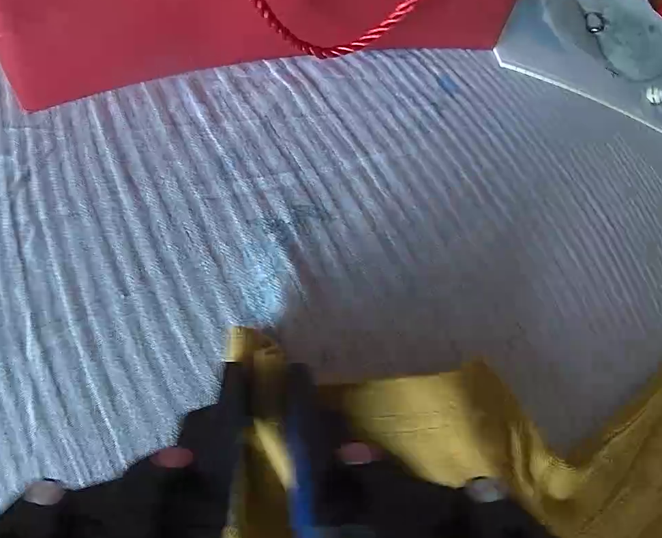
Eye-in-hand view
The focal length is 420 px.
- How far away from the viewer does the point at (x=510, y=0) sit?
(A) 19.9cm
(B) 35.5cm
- (A)
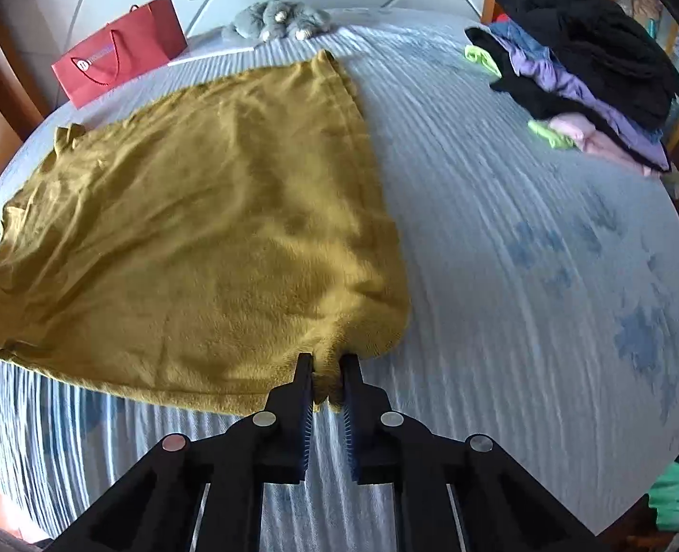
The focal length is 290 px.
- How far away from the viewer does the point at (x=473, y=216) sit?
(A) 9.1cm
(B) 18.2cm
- (B)
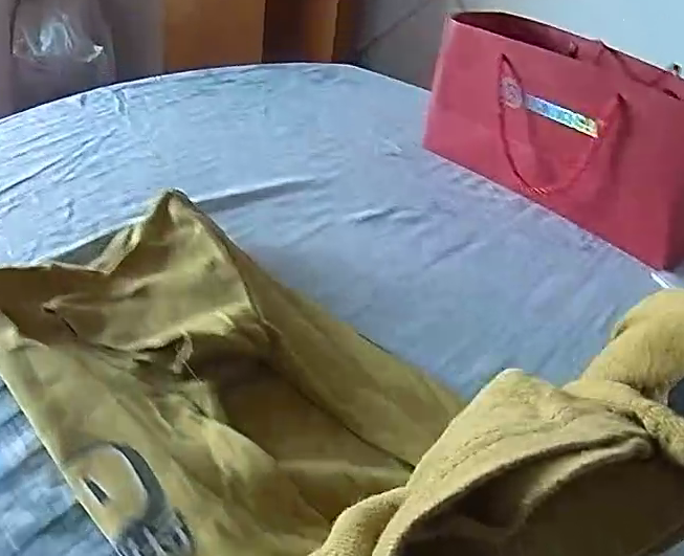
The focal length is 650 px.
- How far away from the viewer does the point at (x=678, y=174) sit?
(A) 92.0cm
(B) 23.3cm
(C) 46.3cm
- (C)
